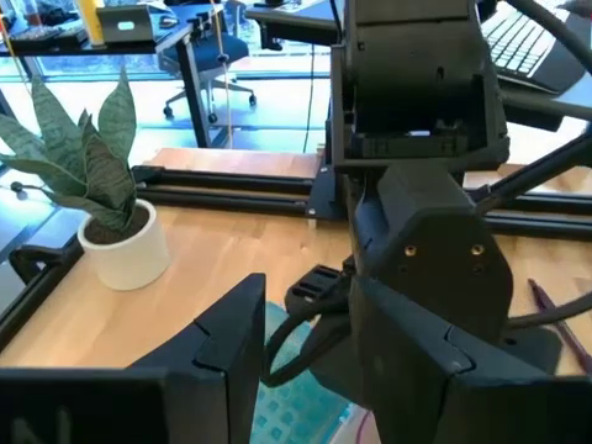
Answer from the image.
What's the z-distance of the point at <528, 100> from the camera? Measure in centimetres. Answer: Maybe 67.9 cm.
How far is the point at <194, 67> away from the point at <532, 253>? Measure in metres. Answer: It's about 1.936 m.
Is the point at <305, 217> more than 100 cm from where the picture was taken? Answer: no
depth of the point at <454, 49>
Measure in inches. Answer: Looks like 7.5 in.
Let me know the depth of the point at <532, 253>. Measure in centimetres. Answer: I'd say 50.2 cm.
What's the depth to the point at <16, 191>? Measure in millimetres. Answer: It's 2210 mm away.
